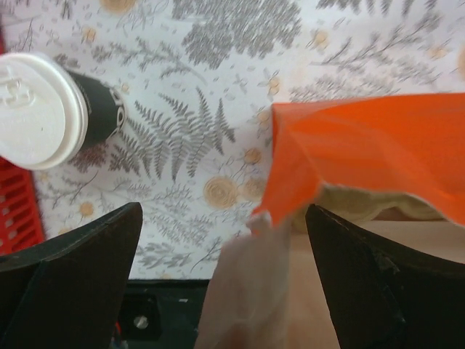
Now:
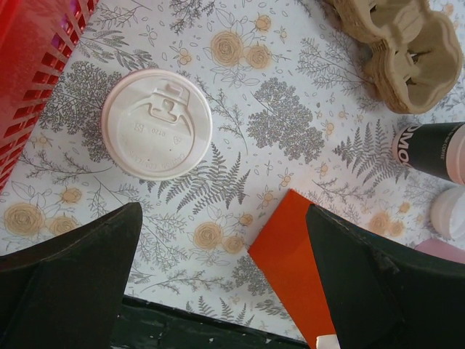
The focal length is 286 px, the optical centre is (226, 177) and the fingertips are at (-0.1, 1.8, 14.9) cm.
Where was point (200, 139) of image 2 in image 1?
[52, 102]
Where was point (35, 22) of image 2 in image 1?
out of view
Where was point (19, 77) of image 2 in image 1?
out of view
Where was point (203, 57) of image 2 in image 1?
[103, 21]
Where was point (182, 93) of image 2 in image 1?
[10, 69]
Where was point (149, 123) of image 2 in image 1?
[11, 116]
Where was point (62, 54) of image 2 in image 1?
out of view
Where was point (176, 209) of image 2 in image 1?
[172, 180]
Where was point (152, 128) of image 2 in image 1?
[15, 119]
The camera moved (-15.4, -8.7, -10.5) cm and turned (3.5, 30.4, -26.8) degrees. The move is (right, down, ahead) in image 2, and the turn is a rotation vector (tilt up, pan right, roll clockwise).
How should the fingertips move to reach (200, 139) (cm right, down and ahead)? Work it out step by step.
Match in image 1: (52, 102)
Lens distortion: small
Without the rotation = (52, 102) rotated by (-3.5, -30.4, 26.8) degrees = (-168, -84)
Parallax in x = -168 - 200 = -368 px
Pixels from centre = -168 - 226 = -394 px
Depth = (focal length · move right - pixels from centre · move ahead) / parallax = (286 · (-15.4) - (-394) · (-10.5)) / (-368) = (-4404.4 - 4137) / (-368) = -8541.4 / (-368) = 23.2 cm
Right of the camera = (x - centre x) · depth / focal length = (200 - 226) · 23.2 / 286 = -2.1 cm
Down from the camera = (y - centre y) · depth / focal length = (139 - 177) · 23.2 / 286 = -3.1 cm
Offset = (right, down, depth) - fingertips = (-2.1, -3.1, 23.2) - (-0.1, 1.8, 14.9) = (-2.0, -4.9, 8.3) cm
Would the fingertips close on that exact spot? no
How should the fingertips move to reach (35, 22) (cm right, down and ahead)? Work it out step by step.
Match in image 1: out of view, so can't triangulate
Depth ≈ 15.3 cm
Right of the camera ≈ -10.4 cm
Down from the camera ≈ -8.4 cm
Offset = (right, down, depth) - fingertips = (-10.4, -8.4, 15.3) - (-0.1, 1.8, 14.9) = (-10.3, -10.2, 0.4) cm
Would the fingertips close on that exact spot? no
